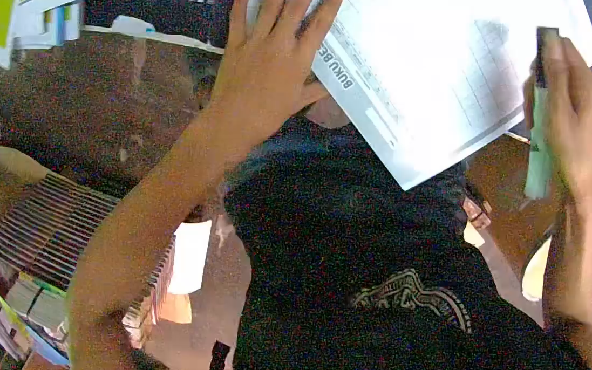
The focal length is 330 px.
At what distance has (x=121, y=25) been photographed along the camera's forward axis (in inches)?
10.97

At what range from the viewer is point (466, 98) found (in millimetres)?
302

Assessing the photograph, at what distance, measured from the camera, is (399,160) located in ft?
1.140

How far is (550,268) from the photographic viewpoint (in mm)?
271

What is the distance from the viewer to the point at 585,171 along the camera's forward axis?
0.193 metres

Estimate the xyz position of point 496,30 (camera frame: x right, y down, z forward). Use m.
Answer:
(0.202, -0.155, 0.264)

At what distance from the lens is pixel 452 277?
0.343 meters

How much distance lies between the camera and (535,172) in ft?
0.871

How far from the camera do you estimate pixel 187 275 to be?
160.3 cm

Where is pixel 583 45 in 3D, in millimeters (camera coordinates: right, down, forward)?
(345, -162, 258)

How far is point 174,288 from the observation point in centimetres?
173.3
